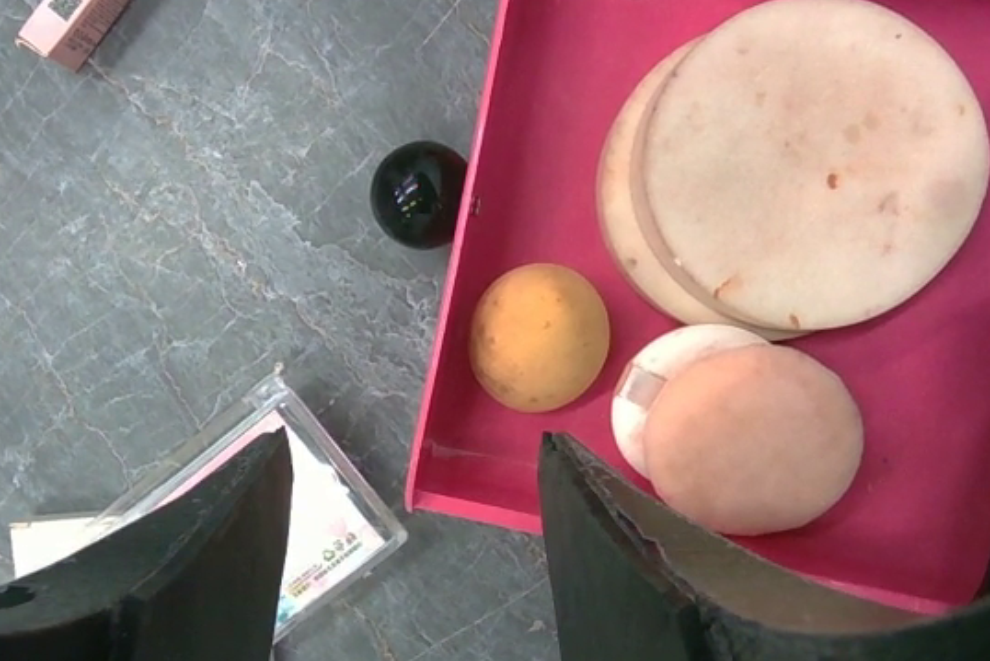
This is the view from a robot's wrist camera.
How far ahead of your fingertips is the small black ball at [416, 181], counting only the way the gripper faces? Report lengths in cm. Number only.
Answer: 9.4
